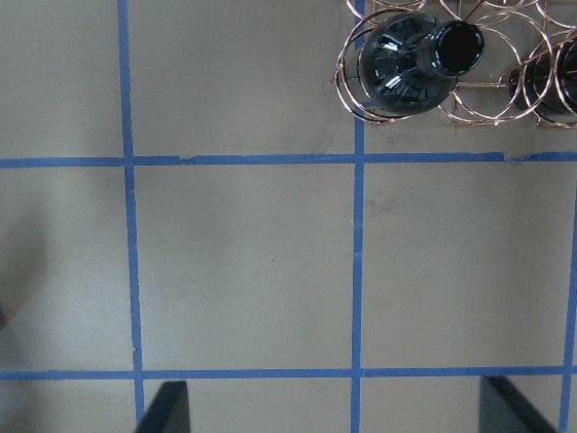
The spot at (145, 35) sits 0.491 meters from the camera.
From the lens, the spot at (438, 57) is about 0.247 meters away.
In this image, the depth of the spot at (376, 157) is roughly 0.505 meters.
Looking through the camera, the spot at (379, 288) is about 0.525 meters away.
The spot at (82, 8) sits 0.489 meters from the camera.
